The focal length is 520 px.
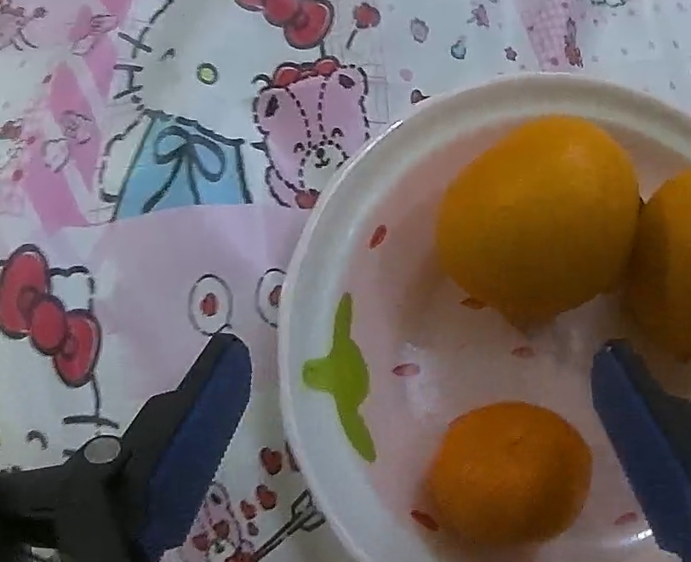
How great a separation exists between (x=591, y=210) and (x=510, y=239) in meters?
0.024

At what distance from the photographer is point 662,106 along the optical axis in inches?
6.58

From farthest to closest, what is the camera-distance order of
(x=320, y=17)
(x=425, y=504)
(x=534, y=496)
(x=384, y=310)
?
(x=320, y=17) > (x=384, y=310) > (x=425, y=504) > (x=534, y=496)

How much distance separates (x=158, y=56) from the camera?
7.54 inches

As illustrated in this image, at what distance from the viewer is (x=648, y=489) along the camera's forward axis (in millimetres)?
77

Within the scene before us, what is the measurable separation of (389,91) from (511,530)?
15.4cm

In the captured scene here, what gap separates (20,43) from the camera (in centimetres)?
18.7

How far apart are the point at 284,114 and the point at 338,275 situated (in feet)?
0.218

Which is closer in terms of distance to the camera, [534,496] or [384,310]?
[534,496]

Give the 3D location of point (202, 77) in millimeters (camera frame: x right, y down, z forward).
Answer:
(-57, -76, 186)

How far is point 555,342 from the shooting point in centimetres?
16.9

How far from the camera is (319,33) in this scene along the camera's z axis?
194mm

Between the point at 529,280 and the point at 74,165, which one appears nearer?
the point at 529,280

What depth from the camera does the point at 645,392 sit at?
89mm

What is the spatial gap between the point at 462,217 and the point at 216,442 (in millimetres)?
87

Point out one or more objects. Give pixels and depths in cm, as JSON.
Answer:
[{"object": "Hello Kitty tablecloth", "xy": [162, 1], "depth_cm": 20.4}, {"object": "small mandarin", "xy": [509, 471], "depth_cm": 12.7}, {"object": "white plate", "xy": [323, 256], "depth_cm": 16.0}]

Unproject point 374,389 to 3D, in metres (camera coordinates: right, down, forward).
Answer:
(0.008, 0.034, 0.161)

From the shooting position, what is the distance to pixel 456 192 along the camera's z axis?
146mm
